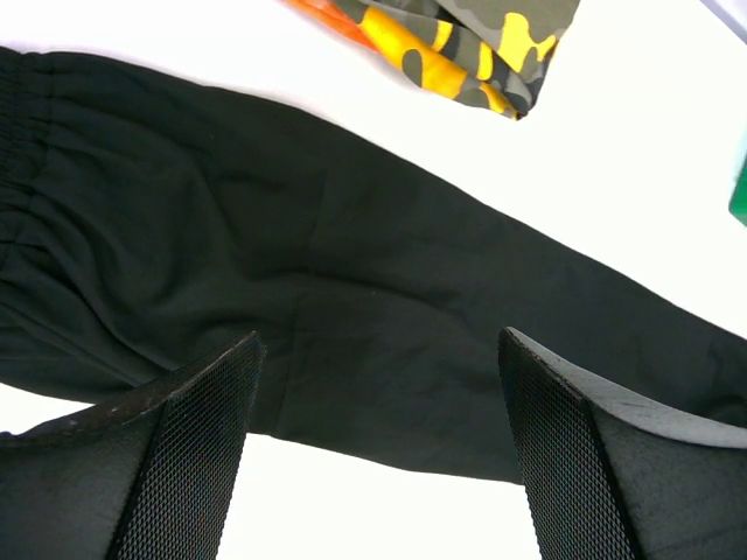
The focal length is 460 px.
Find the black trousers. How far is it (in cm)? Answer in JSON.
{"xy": [180, 216], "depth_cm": 29.4}
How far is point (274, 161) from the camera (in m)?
0.326
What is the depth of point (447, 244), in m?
0.395
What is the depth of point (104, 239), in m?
0.273
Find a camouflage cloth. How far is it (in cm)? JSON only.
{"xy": [481, 53], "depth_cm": 29.3}
